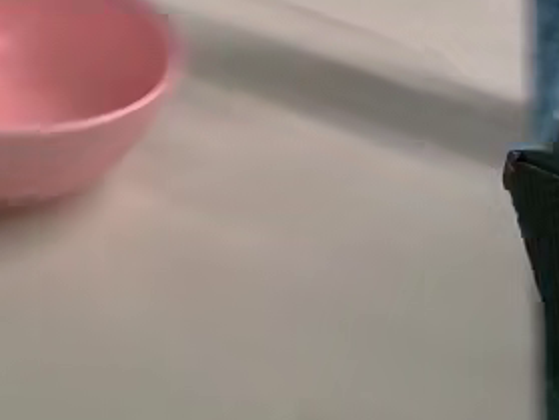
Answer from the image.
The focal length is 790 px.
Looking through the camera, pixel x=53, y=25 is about 33.9 cm away.
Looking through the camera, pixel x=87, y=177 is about 28.9 cm away.
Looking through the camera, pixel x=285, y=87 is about 41.0 cm away.
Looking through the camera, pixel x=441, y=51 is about 48.5 cm away.
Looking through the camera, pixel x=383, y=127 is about 40.0 cm away.
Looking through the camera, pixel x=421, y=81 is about 44.9 cm away.
